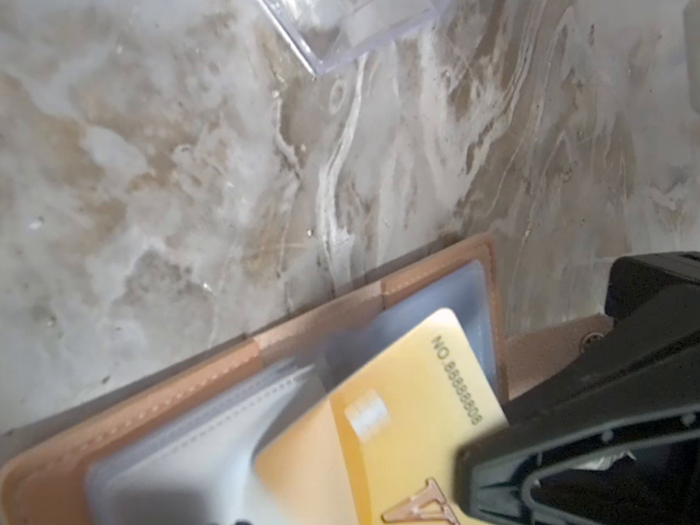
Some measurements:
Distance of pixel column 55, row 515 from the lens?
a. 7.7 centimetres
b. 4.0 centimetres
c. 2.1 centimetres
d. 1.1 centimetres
a

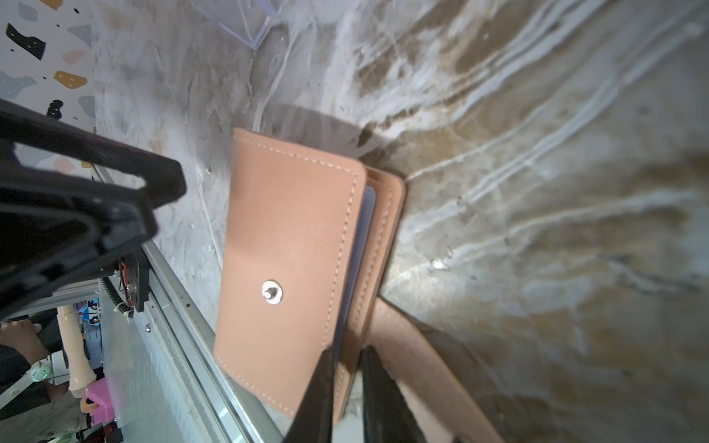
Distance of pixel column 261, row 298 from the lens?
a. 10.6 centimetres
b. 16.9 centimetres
a

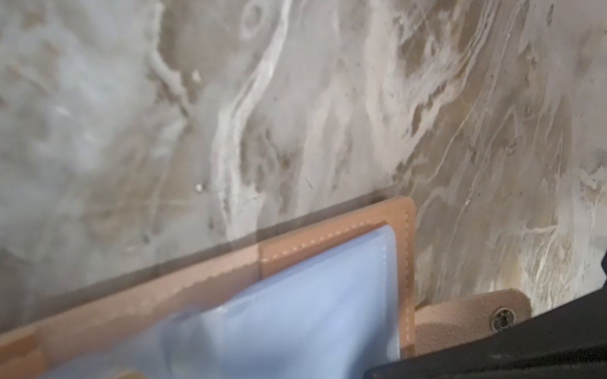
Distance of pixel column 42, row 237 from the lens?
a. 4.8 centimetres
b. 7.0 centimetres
b

